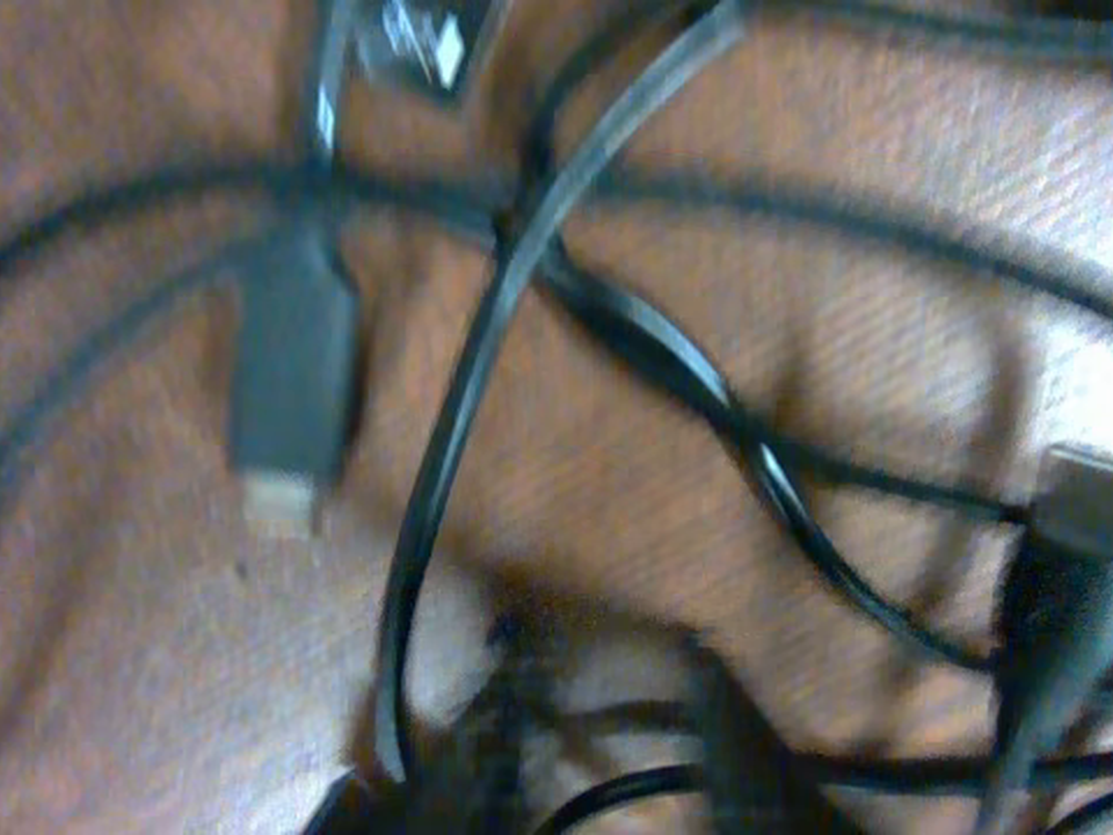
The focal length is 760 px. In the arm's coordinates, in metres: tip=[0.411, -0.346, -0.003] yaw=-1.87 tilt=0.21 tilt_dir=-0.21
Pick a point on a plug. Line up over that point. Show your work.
Plug: pixel (1074, 587)
Going straight down, the gripper lands at: (623, 677)
Gap right in the image: about 0.054 m
Gap up in the image: about 0.016 m
Image right, in the arm's axes = (cos(yaw), sin(yaw)) = (cos(-1.87), sin(-1.87)) = (-0.295, -0.956)
Image up, in the arm's axes = (-sin(yaw), cos(yaw)) = (0.956, -0.295)
Move = gap right * image right + gap up * image up = 0.054 * (-0.295, -0.956) + 0.016 * (0.956, -0.295) = (-0.001, -0.056) m
Target = tip + move = (0.411, -0.346) + (-0.001, -0.056) = (0.410, -0.402) m
Length of the move = sqrt((-0.001)^2 + (-0.056)^2) = 0.056 m
Lined up to begin with (within 0.02 m)? 0.056 >= 0.02, so no
